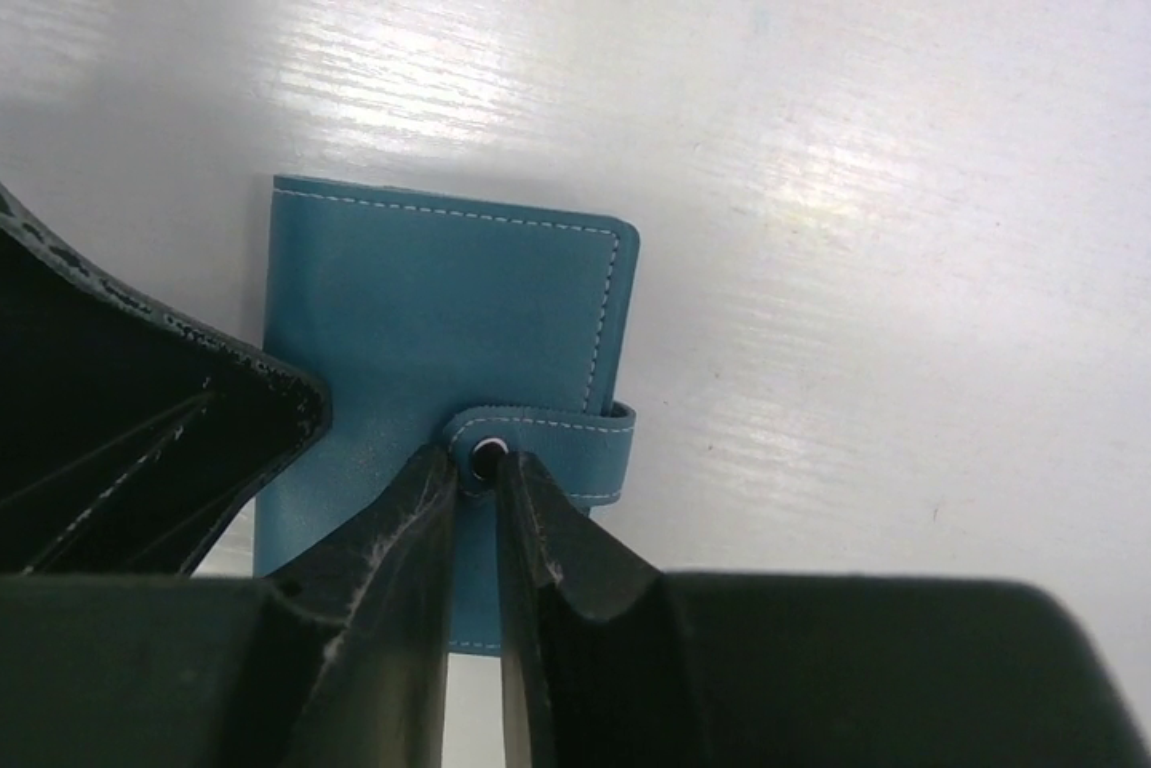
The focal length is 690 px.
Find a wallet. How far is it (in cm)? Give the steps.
Location: (450, 300)
Opposite edges: (332, 412), (634, 429)
Size in pixels = sqrt((634 - 332)**2 + (429 - 412)**2) = 302 px
Physical size ~ 6.7 cm
Distance from the camera = focal length * physical size / size in pixels = 690 * 6.7 / 302 = 15.3 cm
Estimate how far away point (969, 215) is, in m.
0.164
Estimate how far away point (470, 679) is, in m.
0.188
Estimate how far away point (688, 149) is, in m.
0.155
